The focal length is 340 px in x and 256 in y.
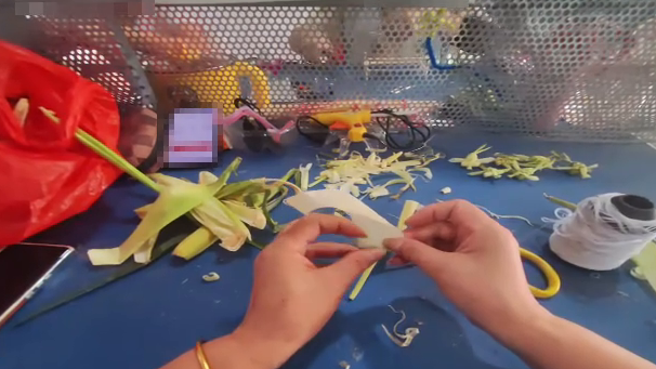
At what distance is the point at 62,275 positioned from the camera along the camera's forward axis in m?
0.346

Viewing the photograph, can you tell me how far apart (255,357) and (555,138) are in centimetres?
66.6

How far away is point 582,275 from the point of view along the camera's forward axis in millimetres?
329

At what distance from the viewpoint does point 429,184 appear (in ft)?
1.596

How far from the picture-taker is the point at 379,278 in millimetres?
331

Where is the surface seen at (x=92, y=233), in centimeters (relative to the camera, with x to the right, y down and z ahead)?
(-28.1, 7.9, 41.2)

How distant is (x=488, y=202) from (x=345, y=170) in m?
0.206

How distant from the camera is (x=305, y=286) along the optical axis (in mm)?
209

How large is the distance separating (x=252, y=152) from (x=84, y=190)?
0.254 m

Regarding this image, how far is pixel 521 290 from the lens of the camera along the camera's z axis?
0.662 feet

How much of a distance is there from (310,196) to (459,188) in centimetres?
31.5

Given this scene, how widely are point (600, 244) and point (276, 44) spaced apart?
1043 mm

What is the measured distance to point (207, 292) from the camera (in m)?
0.323

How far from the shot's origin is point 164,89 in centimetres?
61.6

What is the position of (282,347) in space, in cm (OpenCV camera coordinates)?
(-2.8, 13.0, 19.0)

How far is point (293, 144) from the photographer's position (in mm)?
593

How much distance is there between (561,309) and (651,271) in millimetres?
113

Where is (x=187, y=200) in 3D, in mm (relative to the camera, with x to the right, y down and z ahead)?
(-160, 26, 398)
